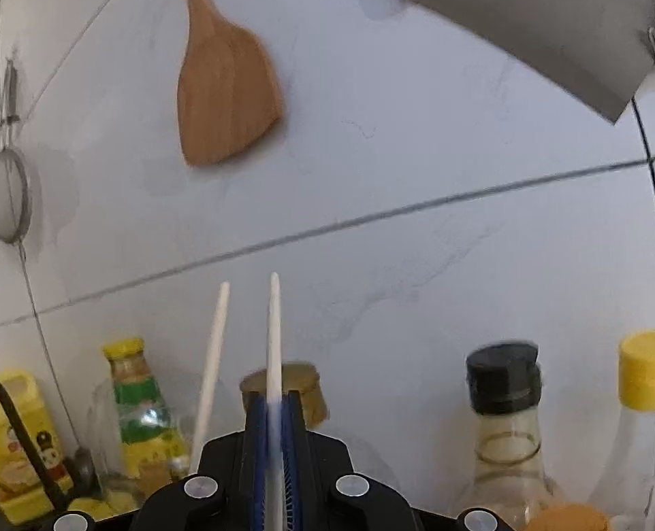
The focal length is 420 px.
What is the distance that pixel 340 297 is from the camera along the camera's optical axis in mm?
250

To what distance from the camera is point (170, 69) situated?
0.293m

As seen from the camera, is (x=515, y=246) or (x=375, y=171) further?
(x=375, y=171)

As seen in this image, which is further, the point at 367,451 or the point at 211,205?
the point at 211,205

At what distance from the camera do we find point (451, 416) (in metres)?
0.221

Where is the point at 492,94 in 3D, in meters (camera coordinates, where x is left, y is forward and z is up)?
(-0.082, 0.181, 0.083)

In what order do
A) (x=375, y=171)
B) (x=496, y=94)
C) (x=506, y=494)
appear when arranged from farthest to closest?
1. (x=375, y=171)
2. (x=496, y=94)
3. (x=506, y=494)

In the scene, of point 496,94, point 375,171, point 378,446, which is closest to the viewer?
point 496,94

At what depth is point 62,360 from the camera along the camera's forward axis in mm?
547

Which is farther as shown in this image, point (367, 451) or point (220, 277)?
point (220, 277)

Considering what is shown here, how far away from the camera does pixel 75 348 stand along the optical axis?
50.2 cm

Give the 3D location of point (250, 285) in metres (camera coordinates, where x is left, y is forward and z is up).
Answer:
(0.054, 0.289, -0.014)

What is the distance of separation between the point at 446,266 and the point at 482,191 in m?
0.043

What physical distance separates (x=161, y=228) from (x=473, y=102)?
0.861 feet

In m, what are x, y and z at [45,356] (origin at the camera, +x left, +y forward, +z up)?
(0.485, 0.597, -0.153)

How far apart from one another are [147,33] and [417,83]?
0.247m

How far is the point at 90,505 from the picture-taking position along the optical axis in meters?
0.439

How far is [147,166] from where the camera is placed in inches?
13.01

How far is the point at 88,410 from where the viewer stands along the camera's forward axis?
0.523 metres

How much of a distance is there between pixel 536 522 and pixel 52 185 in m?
0.581

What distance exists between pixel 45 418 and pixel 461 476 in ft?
2.012

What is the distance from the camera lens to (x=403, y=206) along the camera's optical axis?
0.717ft

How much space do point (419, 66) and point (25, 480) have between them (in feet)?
2.317
